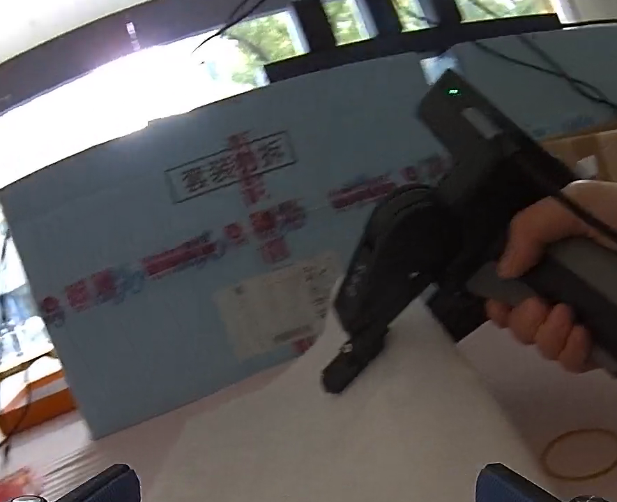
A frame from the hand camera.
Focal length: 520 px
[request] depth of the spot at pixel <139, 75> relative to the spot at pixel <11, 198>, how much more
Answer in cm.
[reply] 261.7
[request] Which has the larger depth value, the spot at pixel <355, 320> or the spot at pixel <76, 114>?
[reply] spot at pixel <76, 114>
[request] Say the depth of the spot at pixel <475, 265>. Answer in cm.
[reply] 26.6
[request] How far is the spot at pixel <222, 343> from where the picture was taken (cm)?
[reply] 52.1
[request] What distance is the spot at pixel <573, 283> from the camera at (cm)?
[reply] 21.2
